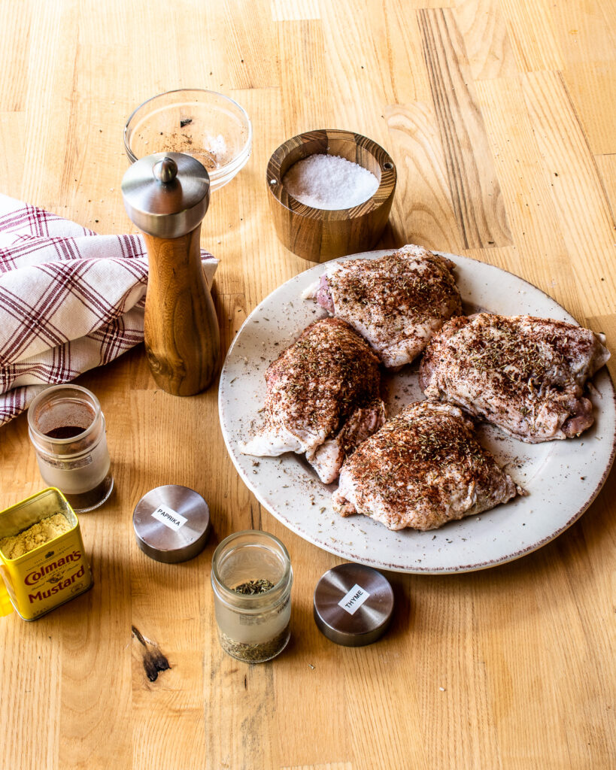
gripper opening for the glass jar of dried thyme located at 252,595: 0.048m
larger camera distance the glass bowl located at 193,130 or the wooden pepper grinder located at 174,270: the glass bowl
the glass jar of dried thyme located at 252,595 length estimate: 0.085m
